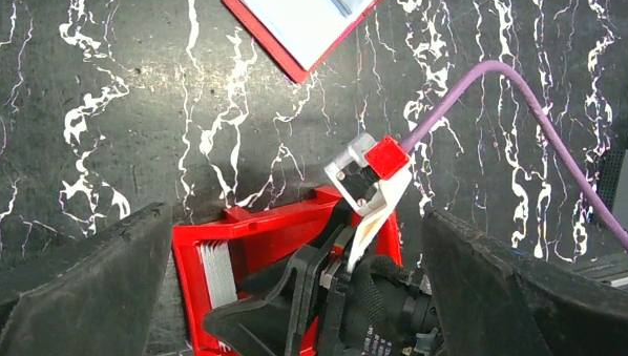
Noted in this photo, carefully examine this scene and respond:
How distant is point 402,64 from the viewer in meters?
0.472

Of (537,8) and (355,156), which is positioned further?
(537,8)

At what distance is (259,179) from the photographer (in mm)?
421

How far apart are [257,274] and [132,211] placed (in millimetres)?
119

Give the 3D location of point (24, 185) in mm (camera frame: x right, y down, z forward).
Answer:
(-225, 6, 345)

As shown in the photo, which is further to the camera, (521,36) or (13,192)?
(521,36)

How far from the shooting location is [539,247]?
1.883 ft

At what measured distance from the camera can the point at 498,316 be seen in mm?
94

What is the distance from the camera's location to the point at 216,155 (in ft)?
1.323

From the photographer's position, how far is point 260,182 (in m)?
0.422

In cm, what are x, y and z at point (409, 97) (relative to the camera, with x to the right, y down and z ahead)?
(10.0, -8.5, 47.9)

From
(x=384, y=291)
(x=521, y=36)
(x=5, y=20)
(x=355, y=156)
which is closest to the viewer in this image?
(x=355, y=156)

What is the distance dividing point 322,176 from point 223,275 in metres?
0.141

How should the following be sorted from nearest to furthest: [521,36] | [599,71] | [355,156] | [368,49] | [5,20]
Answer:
[355,156], [5,20], [368,49], [521,36], [599,71]

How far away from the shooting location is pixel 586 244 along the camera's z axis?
1.995 feet

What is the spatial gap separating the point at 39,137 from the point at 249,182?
175 millimetres

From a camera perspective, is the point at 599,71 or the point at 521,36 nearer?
the point at 521,36

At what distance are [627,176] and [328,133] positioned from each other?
42.0 cm

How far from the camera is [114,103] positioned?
366 mm

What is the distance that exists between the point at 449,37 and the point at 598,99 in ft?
0.824

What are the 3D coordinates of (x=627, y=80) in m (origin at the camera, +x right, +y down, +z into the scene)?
(0.426, -0.133, 0.618)

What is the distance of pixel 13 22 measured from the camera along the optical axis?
33.2 cm

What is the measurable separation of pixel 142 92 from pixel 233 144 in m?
0.089
